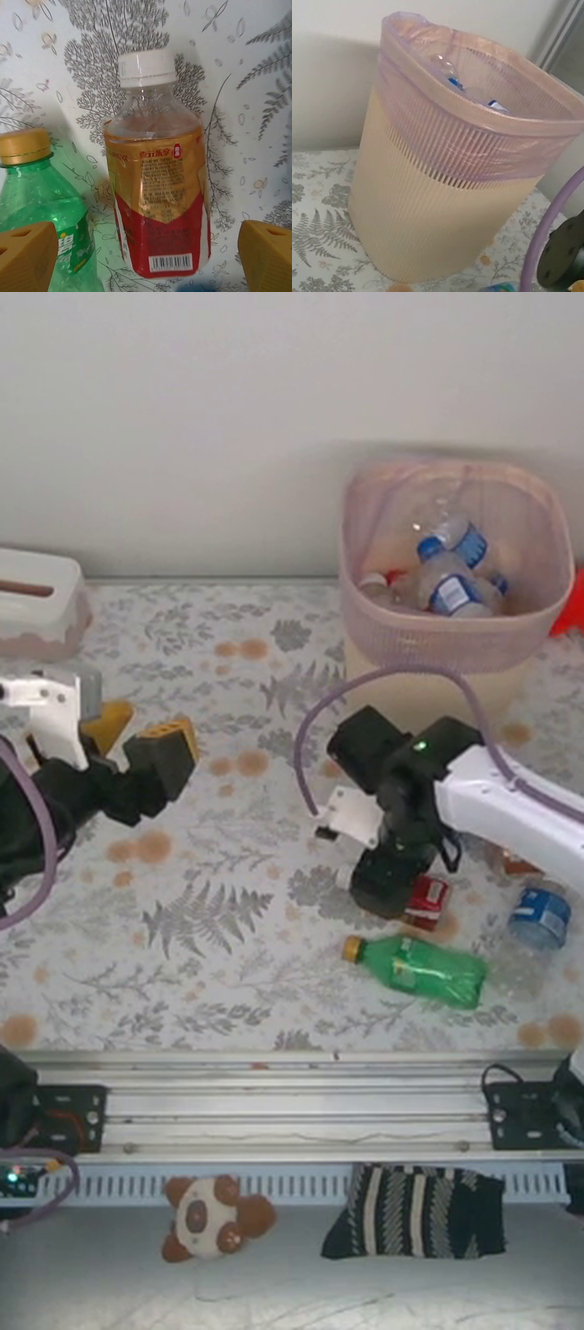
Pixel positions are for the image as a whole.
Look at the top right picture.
From the camera, how far is the bin at pixel (438, 211) in cm? 43.5
Can I get the width of the bin at pixel (438, 211) in cm? 24.1
Before I go further, how long is the bin at pixel (438, 211) in cm? 36.9
